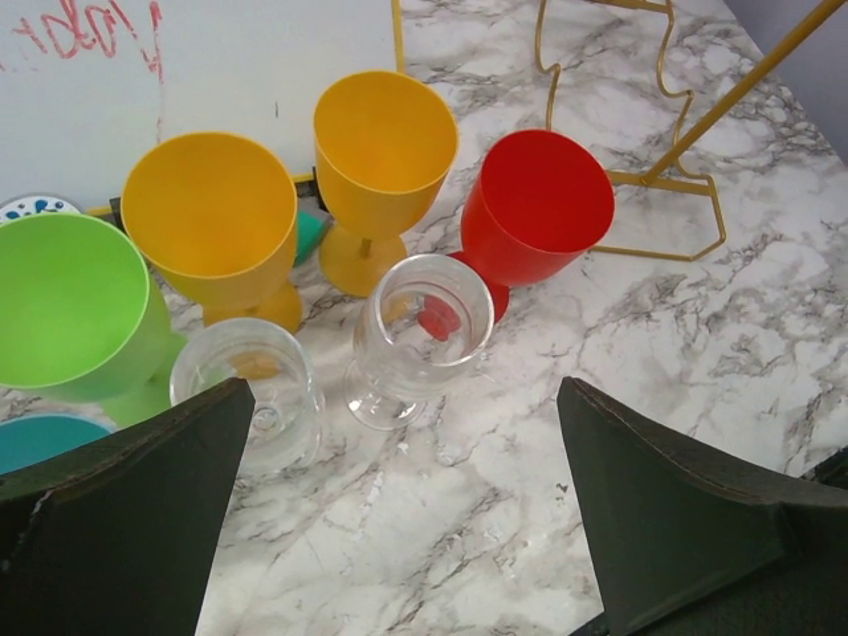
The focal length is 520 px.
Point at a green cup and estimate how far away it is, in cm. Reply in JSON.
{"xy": [86, 337], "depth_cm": 30.5}
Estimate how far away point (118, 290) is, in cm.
29.5
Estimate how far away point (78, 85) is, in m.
0.344
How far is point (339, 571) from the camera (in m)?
0.364
